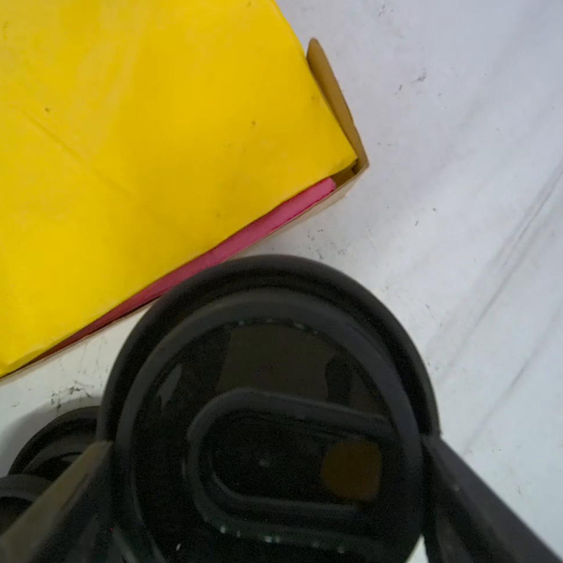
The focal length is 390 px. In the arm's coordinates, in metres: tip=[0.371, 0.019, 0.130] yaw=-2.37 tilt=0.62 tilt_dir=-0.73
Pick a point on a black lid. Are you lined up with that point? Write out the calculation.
Black lid: at (268, 440)
Spot straight below the gripper: (265, 462)
Offset right in the picture ≈ 0.001 m
Offset up in the picture ≈ 0.006 m
Picture right, in the arm's axes = (cos(yaw), sin(yaw)) = (cos(-2.37), sin(-2.37)) = (-0.717, -0.697)
Picture up, in the arm's axes = (-sin(yaw), cos(yaw)) = (0.697, -0.717)
Move = offset right × picture right + offset up × picture up = 0.001 × (-0.717, -0.697) + 0.006 × (0.697, -0.717) = (0.003, -0.005) m
Target = tip + move = (0.371, 0.019) + (0.003, -0.005) = (0.374, 0.014) m
Distance to move = √(0.003² + (-0.005)²) = 0.006 m
Lined up (within 0.02 m)? 0.006 < 0.02, so yes
